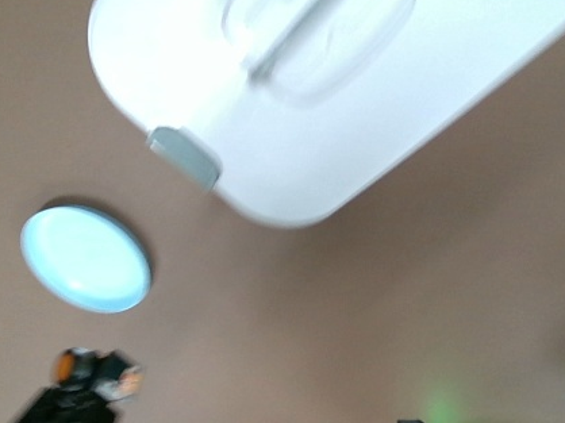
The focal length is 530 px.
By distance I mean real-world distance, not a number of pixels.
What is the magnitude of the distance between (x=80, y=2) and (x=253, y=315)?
1.454ft

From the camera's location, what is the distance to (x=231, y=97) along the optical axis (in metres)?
0.392

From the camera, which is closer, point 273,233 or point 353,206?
point 353,206

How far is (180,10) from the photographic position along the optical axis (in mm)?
365

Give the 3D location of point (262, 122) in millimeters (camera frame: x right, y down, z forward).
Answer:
(-15, -67, 398)

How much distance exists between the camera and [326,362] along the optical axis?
75.9 cm

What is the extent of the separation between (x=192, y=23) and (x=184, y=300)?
467 millimetres

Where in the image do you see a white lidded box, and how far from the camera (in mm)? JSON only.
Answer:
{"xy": [384, 50], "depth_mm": 353}

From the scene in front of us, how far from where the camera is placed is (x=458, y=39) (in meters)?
0.341

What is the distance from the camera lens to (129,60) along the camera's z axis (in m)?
0.392

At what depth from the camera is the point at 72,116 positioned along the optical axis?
617 millimetres

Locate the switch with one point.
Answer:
(65, 364)

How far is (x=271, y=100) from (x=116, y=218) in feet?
1.243

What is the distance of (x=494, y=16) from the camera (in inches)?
12.98

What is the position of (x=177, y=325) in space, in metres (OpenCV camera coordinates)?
(-0.159, 0.172, 0.782)

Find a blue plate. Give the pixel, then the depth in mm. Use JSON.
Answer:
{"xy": [84, 257], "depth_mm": 736}

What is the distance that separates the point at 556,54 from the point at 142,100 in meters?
0.364

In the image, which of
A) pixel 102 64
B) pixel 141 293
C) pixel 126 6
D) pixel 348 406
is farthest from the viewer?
pixel 348 406

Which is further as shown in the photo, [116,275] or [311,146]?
[116,275]

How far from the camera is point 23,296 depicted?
2.704 ft
